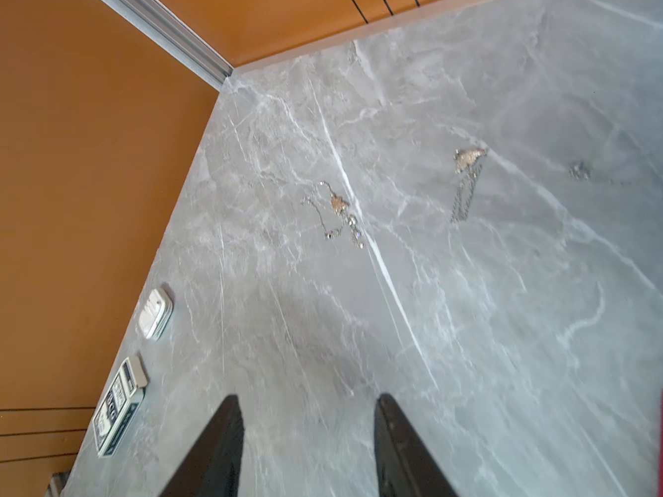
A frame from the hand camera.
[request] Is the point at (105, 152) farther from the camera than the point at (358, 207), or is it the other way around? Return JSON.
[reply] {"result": "point at (105, 152)"}
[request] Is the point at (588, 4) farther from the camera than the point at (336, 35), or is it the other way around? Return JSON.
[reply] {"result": "point at (336, 35)"}
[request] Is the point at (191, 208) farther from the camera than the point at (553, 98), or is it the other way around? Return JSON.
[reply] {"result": "point at (191, 208)"}
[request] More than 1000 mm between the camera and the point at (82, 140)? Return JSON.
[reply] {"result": false}
